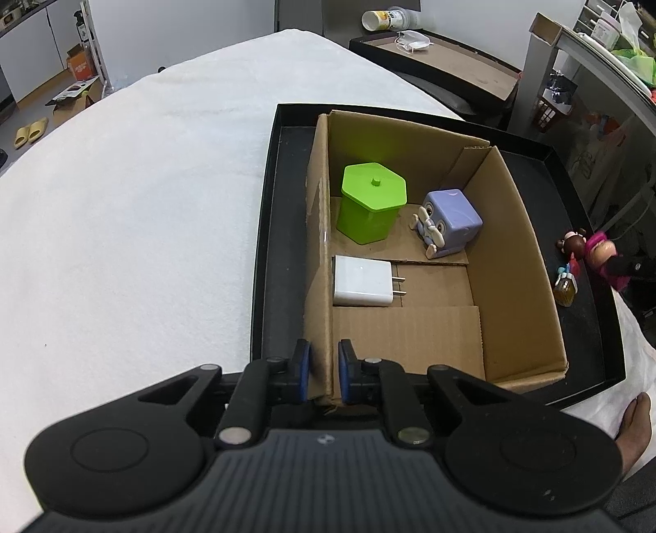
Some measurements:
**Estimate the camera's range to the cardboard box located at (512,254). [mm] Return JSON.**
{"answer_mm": 208}

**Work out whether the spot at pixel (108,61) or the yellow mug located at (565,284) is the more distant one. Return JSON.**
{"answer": "spot at pixel (108,61)"}

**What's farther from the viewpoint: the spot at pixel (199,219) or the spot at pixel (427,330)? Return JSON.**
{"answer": "spot at pixel (199,219)"}

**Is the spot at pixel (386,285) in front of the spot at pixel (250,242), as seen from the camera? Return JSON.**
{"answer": true}

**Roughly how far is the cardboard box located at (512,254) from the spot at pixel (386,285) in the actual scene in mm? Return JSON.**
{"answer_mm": 107}

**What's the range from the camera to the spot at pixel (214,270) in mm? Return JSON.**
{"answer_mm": 262}

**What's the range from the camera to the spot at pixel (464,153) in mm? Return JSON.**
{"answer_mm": 238}

